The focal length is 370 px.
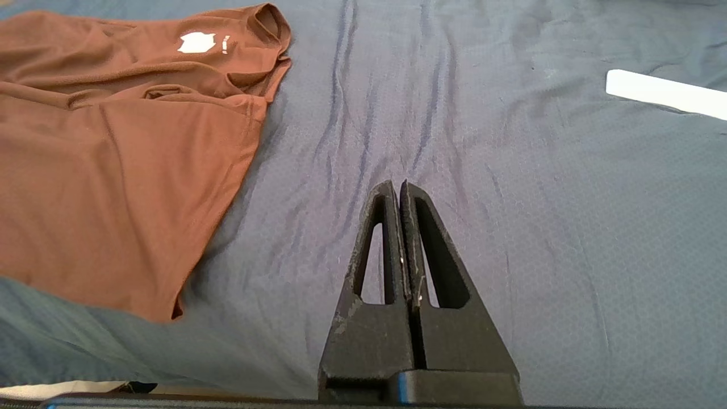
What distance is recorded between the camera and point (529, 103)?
0.441m

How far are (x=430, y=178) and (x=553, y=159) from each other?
0.459ft

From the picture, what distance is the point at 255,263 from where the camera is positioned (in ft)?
1.155

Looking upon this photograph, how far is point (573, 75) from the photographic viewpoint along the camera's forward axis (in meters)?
0.474

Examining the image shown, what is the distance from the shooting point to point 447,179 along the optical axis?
37.7 centimetres

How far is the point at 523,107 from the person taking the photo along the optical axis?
1.433ft

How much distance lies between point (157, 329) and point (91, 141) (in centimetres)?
24.4

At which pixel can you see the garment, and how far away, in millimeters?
(124, 171), 411 millimeters

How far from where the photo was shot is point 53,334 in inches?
17.65

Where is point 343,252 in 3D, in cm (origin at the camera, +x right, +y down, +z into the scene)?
(-1.8, 4.5, 34.8)

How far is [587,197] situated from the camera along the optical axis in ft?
1.192

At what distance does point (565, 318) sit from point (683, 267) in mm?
124

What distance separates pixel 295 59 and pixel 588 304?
467 millimetres

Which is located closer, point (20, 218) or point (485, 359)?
point (485, 359)

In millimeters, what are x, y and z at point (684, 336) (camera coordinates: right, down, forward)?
(264, 107, 291)

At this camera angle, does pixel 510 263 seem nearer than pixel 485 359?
No

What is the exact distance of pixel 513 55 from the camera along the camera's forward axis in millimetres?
495
